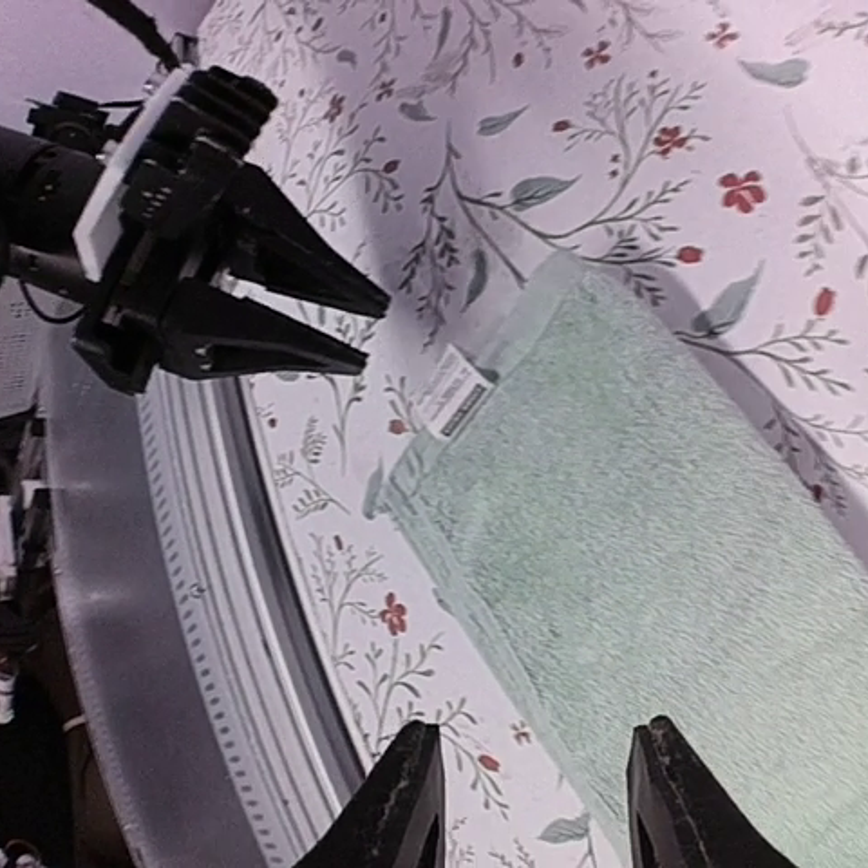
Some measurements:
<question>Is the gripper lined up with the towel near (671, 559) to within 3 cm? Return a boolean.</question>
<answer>false</answer>
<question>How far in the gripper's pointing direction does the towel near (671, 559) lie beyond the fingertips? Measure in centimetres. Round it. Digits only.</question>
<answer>9</answer>
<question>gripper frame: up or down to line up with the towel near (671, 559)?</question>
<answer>down</answer>
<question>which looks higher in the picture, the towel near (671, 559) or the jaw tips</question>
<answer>the towel near (671, 559)</answer>
